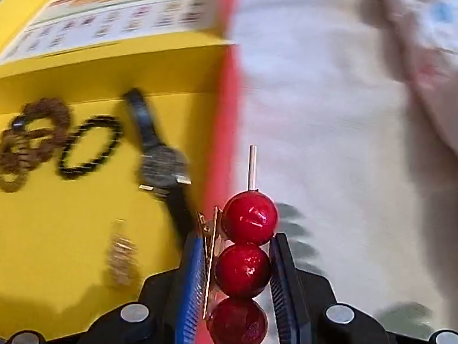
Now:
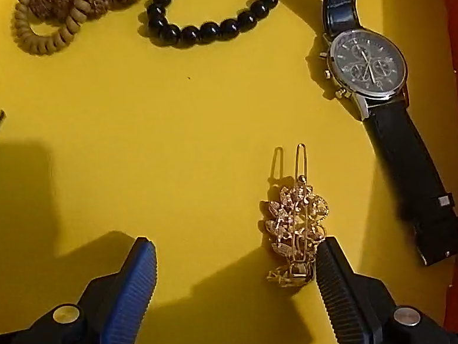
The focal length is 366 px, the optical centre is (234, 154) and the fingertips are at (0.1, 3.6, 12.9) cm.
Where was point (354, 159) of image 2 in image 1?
[155, 223]
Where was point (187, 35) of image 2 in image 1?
[77, 172]
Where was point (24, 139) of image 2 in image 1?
[6, 240]
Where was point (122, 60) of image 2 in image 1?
[49, 189]
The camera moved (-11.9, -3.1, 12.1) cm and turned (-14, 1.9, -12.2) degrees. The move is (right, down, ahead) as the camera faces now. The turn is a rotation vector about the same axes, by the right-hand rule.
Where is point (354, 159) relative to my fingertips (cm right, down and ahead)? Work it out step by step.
In image 1: (155, 223)
Lens distortion: small
With the camera's turn undone = (155, 223) rotated by (14, -1.9, 12.2) degrees = (140, 114)
Disparity in x = 140 - 354 = -214 px
Pixels from centre = 140 - 234 = -94 px
Depth = (focal length * move right - pixels from centre * move ahead) / disparity = (366 * (-11.9) - (-94) * 12.1) / (-214) = (-4355.4 - (-1137.4)) / (-214) = -3218 / (-214) = 15.0 cm
Right of the camera: about 5.1 cm
Down from the camera: about 0.2 cm
From the fingertips = (right, down, depth) - fingertips = (5.1, 0.2, 15.0) - (0.1, 3.6, 12.9) = (5.0, -3.4, 2.1) cm
Between the fingers? no
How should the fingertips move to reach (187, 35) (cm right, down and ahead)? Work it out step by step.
In image 1: (77, 172)
Lens distortion: too large to triangulate
Depth: about 16.1 cm
Right of the camera: about -2.2 cm
Down from the camera: about -5.5 cm
From the fingertips = (right, down, depth) - fingertips = (-2.2, -5.5, 16.1) - (0.1, 3.6, 12.9) = (-2.3, -9.1, 3.2) cm
Between the fingers? no
